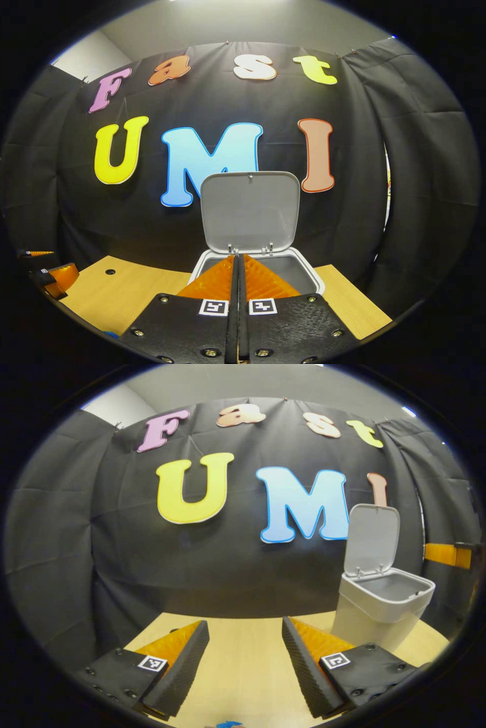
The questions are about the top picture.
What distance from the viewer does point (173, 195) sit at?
49.4 cm

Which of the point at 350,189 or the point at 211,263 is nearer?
the point at 211,263

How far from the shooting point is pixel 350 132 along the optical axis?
1.723 ft

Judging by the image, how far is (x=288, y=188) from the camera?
29.3cm

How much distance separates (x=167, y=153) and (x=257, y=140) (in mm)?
304

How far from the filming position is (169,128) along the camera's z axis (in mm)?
503

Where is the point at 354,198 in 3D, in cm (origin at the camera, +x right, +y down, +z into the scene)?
(44.3, 7.0, 53.1)

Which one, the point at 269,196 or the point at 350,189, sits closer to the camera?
the point at 269,196

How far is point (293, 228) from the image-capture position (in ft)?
1.011

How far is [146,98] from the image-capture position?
0.508 metres

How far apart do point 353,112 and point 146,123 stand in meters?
0.846

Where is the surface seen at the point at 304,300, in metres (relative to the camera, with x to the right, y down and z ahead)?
(0.033, 0.069, 0.056)

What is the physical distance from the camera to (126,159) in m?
0.488

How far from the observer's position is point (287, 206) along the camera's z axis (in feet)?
0.984

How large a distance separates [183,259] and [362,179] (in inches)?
31.18

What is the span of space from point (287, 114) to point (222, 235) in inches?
19.20

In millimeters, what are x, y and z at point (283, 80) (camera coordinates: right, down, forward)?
(168, -476, 523)

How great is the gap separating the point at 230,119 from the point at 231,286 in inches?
20.81

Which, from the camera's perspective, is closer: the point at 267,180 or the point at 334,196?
the point at 267,180

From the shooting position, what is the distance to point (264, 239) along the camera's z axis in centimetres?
31.6
